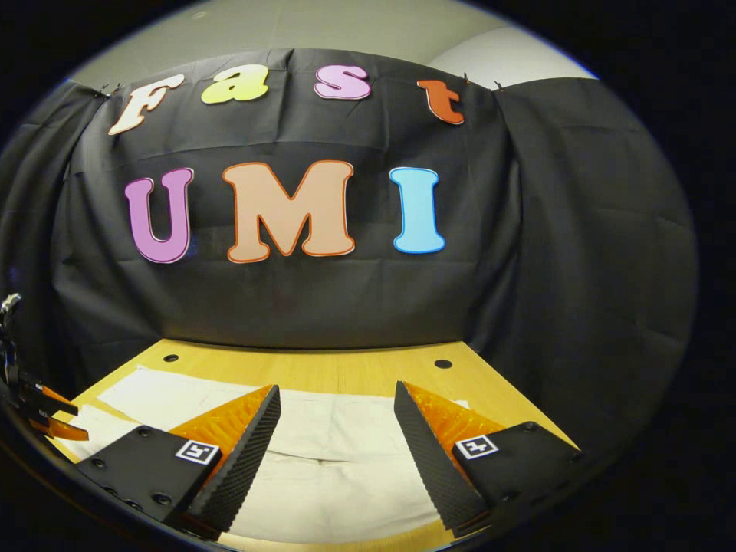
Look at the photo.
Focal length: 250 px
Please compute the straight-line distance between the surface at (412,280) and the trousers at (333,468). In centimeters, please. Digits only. 48.8
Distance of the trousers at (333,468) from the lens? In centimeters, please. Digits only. 27.1
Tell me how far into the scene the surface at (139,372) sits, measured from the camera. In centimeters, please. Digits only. 37.0
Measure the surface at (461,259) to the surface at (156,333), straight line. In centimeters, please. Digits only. 92.6
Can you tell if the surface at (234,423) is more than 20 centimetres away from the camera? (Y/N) N
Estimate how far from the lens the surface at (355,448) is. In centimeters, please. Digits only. 32.0
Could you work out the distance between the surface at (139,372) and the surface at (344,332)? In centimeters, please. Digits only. 58.2
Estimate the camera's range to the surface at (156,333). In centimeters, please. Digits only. 52.6
